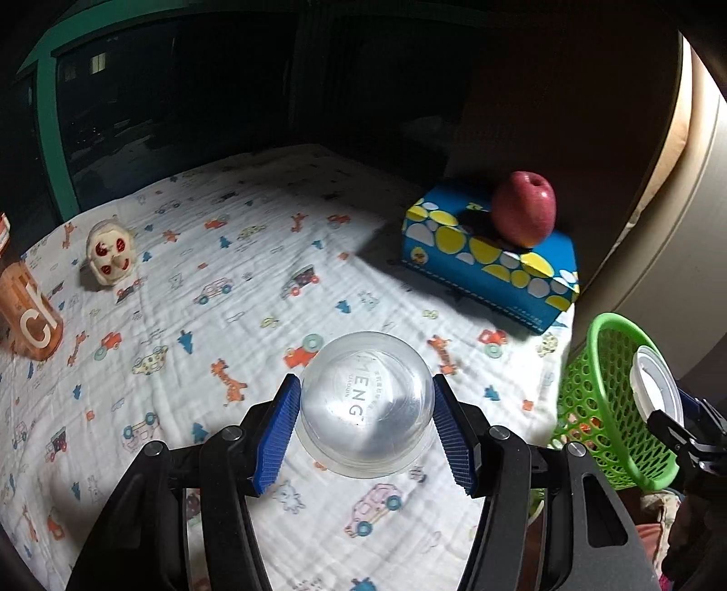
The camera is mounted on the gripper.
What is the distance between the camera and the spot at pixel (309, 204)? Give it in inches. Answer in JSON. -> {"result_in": 17.6}
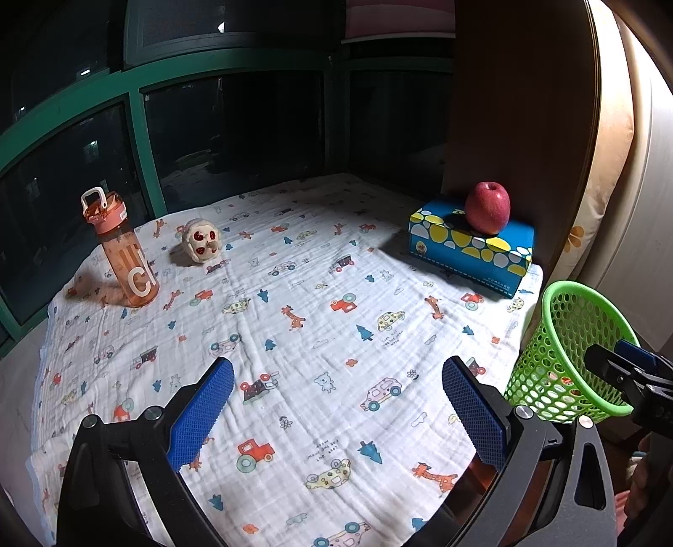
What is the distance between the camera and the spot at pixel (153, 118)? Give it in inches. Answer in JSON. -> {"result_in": 15.8}
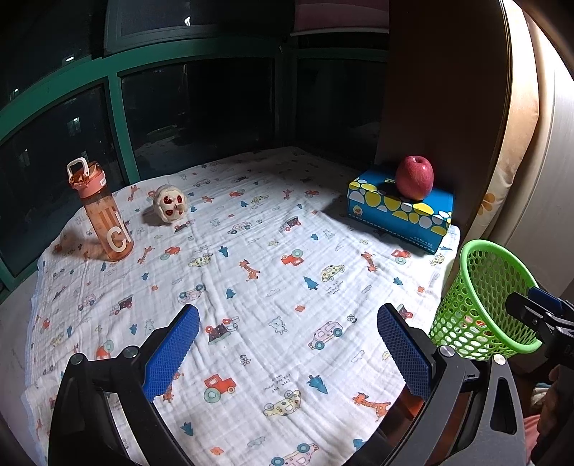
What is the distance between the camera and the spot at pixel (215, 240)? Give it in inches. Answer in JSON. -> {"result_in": 16.8}
